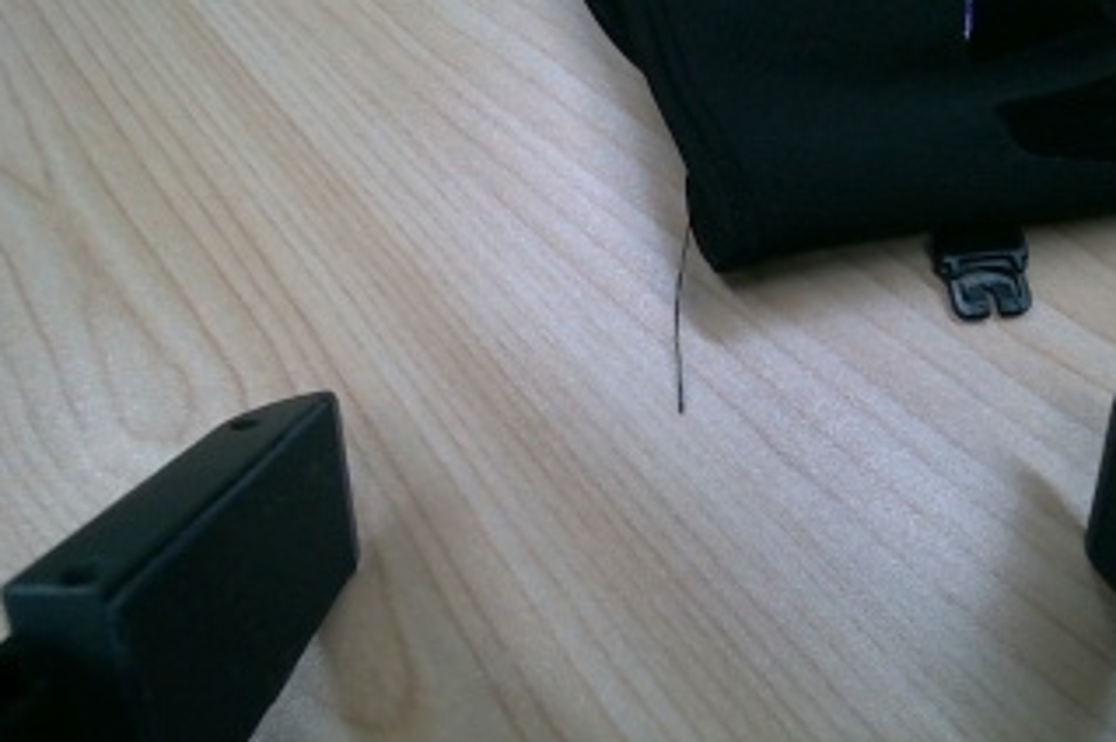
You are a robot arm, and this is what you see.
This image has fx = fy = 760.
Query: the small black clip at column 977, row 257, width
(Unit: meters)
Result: 0.012 m.
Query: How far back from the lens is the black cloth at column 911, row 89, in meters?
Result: 0.119 m.
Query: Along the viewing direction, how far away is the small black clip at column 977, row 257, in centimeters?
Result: 11.5 cm.
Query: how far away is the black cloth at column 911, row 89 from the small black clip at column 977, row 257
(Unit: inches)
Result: 1.1 in.
